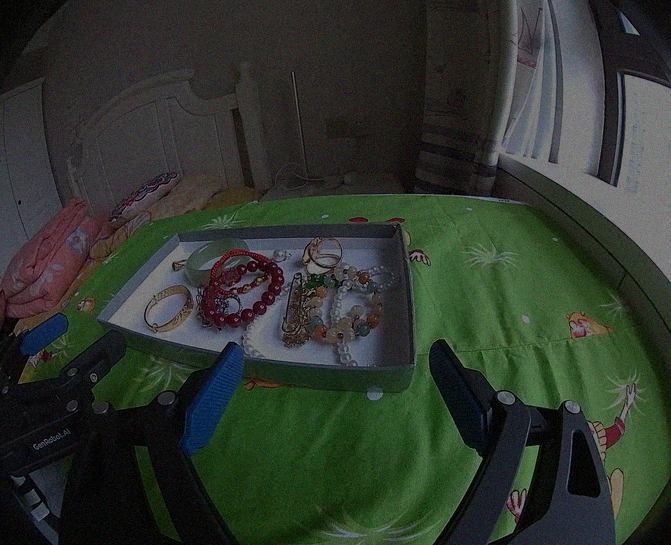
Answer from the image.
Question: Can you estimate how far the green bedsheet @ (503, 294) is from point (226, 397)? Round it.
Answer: 23 cm

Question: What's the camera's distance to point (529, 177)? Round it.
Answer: 37 cm

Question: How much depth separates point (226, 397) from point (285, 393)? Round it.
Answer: 7 cm

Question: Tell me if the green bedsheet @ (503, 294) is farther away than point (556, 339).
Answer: yes

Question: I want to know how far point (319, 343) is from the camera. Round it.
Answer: 18 cm

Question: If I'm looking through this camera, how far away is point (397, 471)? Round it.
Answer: 11 cm

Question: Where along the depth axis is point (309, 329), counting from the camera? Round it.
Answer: 19 cm

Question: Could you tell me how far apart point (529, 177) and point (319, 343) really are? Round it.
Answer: 50 cm

